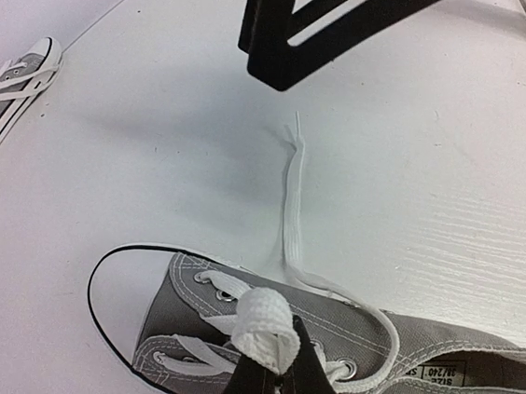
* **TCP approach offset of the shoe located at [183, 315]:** 2.9cm
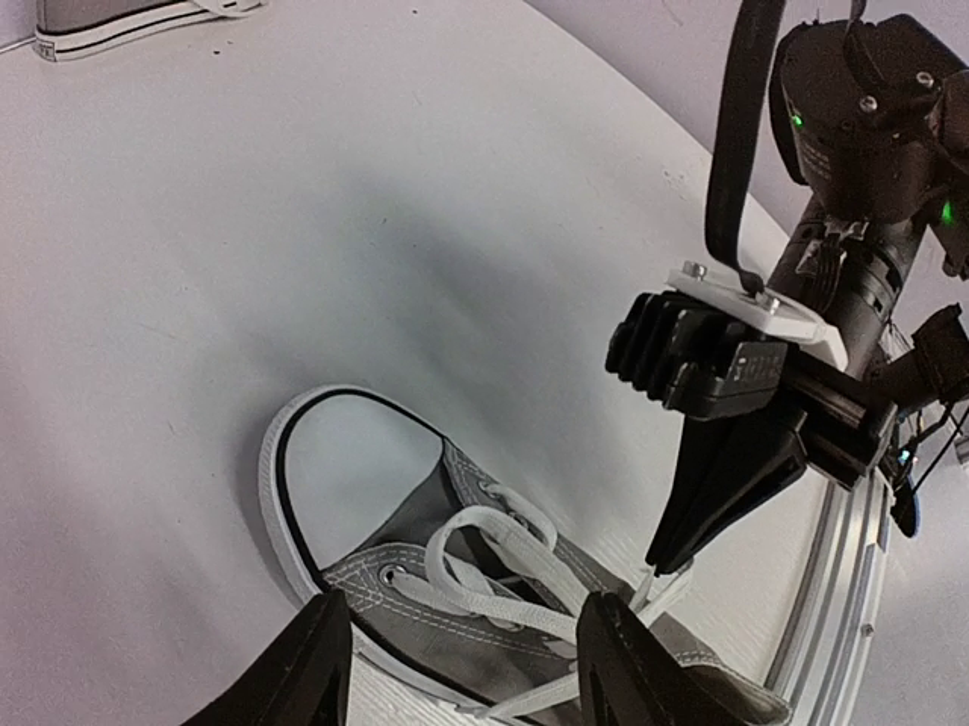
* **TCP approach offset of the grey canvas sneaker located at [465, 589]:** 5.1cm
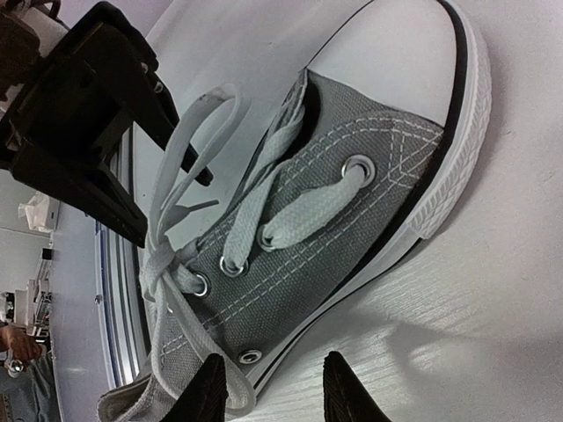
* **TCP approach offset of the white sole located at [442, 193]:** 1.8cm
